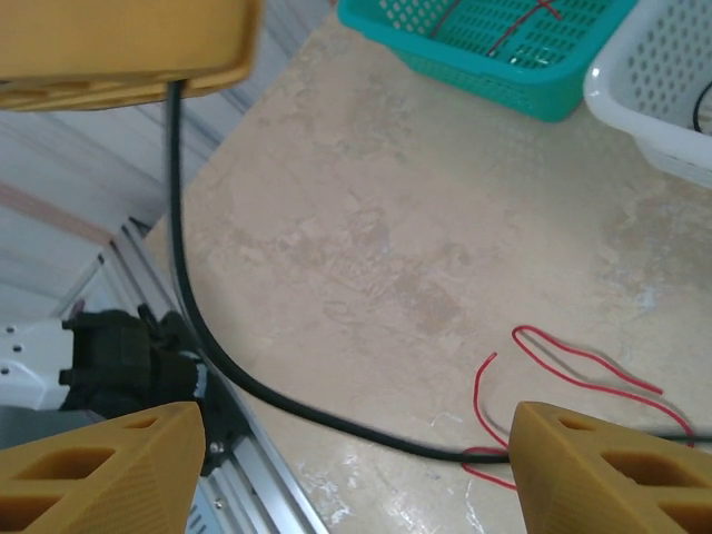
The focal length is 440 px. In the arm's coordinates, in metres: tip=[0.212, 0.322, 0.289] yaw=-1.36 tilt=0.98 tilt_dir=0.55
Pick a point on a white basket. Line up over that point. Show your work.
White basket: pixel (646, 80)
Going straight down, the gripper lands at: (527, 455)
Error right in the picture ≈ 0.127 m
Error up in the picture ≈ 0.240 m
Picture right, in the arm's axes = (cos(yaw), sin(yaw)) = (cos(-1.36), sin(-1.36)) = (0.209, -0.978)
Picture up, in the arm's axes = (-sin(yaw), cos(yaw)) = (0.978, 0.209)
Move = error right × picture right + error up × picture up = 0.127 × (0.209, -0.978) + 0.240 × (0.978, 0.209) = (0.261, -0.074) m
Target = tip + move = (0.212, 0.322) + (0.261, -0.074) = (0.473, 0.248) m
Distance to move = √(0.261² + (-0.074)²) = 0.271 m
Lined up before moving (within 0.02 m)? 0.271 ≥ 0.02, so no
